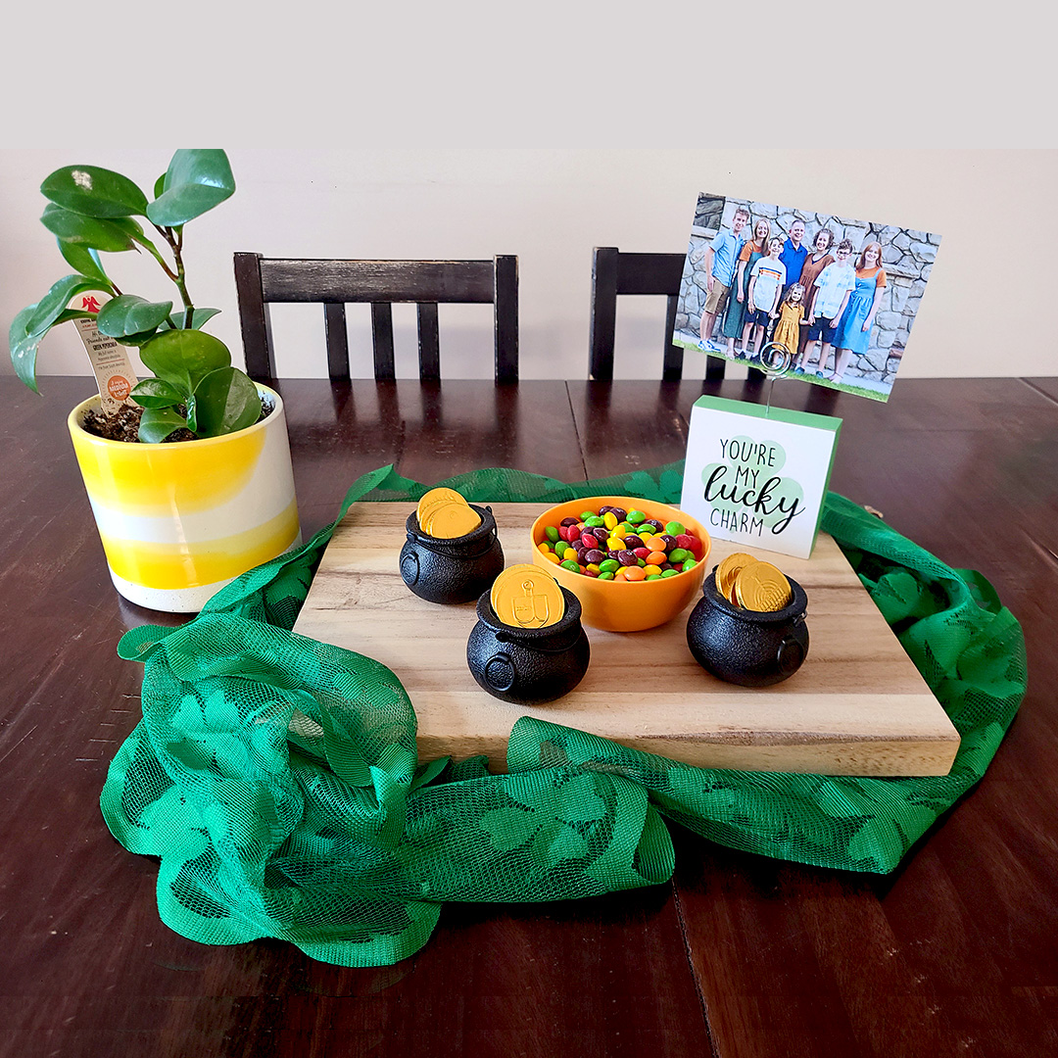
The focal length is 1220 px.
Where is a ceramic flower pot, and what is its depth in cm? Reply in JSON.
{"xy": [188, 507], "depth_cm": 73.0}
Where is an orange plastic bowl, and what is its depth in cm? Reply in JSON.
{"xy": [623, 594], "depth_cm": 68.5}
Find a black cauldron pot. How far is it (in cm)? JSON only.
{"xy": [528, 655], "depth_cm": 63.3}
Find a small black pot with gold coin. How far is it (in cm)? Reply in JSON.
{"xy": [749, 623], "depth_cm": 64.6}
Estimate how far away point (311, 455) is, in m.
0.989
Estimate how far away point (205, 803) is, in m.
0.599
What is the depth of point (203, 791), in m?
0.602
